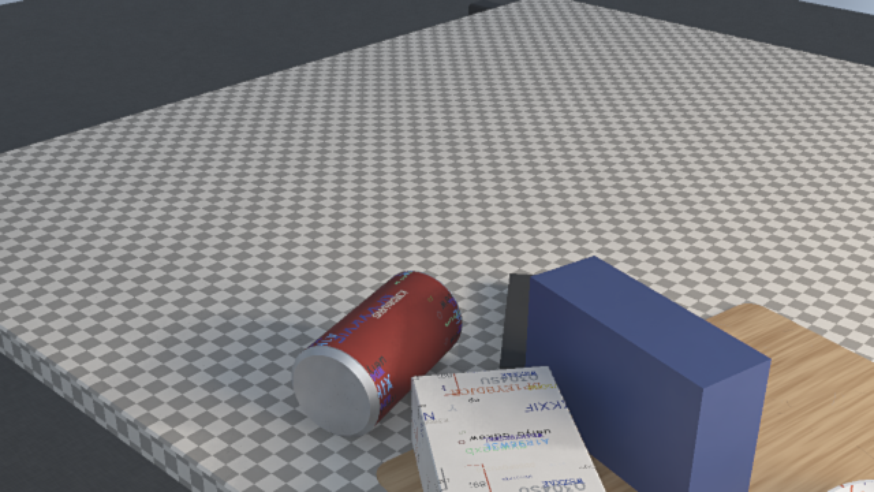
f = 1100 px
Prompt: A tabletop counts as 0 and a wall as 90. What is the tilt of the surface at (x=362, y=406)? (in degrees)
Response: 90

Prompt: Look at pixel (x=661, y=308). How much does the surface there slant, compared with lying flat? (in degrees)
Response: 0

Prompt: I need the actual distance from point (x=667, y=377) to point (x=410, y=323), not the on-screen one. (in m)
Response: 0.185

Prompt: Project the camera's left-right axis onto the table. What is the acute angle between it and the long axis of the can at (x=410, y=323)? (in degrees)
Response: 62

